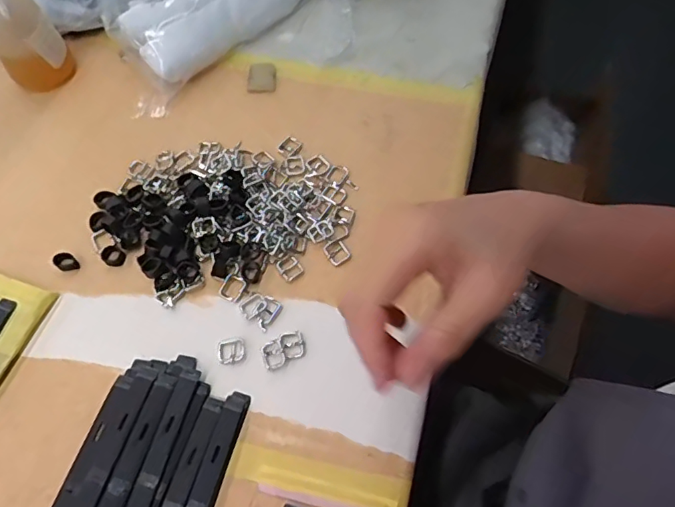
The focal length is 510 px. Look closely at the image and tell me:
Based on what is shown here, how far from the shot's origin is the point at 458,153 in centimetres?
51.8

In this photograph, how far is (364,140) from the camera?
51.9 cm

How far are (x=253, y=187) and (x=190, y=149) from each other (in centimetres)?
8.5

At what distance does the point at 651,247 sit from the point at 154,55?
0.485 metres

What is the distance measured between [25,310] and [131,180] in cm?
14.9

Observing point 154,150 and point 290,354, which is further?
point 154,150

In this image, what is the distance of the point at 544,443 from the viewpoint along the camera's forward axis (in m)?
0.336

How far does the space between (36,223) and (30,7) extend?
0.211 m

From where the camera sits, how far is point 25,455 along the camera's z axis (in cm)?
38.6

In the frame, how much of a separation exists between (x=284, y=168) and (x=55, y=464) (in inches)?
12.31

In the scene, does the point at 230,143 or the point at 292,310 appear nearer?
the point at 292,310

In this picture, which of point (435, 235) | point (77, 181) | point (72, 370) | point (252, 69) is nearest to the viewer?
point (435, 235)

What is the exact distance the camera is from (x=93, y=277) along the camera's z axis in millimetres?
450

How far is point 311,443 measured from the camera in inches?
15.15

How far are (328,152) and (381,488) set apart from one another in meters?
0.308

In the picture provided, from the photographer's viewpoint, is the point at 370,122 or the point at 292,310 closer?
the point at 292,310

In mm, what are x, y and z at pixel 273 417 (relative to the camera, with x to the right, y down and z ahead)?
(-49, 126, 394)

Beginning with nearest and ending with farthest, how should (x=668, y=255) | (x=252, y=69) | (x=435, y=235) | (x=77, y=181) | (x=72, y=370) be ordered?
(x=435, y=235) → (x=668, y=255) → (x=72, y=370) → (x=77, y=181) → (x=252, y=69)

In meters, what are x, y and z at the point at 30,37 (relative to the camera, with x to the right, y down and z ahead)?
(-0.303, -0.212, 0.504)

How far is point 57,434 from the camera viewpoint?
1.291 feet

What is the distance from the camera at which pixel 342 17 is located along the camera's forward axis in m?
0.552

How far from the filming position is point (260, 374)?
0.409 m

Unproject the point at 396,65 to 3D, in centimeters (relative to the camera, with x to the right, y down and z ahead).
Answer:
(6.6, -20.8, 56.6)
